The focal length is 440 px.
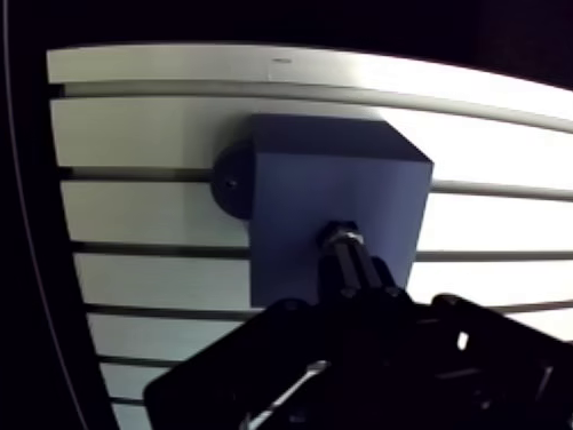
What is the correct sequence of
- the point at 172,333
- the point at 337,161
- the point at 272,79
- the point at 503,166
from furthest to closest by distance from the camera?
the point at 172,333 → the point at 503,166 → the point at 272,79 → the point at 337,161

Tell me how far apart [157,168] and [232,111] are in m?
0.057

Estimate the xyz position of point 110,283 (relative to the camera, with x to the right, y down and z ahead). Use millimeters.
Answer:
(-116, 45, 271)

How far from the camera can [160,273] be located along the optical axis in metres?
0.271

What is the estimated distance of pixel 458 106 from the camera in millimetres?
244

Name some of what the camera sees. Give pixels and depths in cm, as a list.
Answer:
- block [293,183]: 17.5 cm
- bolt [340,231]: 17.9 cm

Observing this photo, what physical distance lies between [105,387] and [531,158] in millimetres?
361

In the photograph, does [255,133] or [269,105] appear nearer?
[255,133]

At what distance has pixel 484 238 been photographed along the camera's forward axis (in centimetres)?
28.0

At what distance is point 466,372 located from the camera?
9.0 cm

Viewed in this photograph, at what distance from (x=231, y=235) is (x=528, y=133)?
0.200 metres

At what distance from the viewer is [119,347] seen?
0.296 m

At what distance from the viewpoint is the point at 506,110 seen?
9.72 inches

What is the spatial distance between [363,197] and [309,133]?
0.138ft

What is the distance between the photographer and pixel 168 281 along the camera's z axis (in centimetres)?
27.5

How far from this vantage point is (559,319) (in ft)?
1.074

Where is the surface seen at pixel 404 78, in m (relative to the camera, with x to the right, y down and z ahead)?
(0.066, -0.076, 0.230)

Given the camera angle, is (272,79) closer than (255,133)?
No
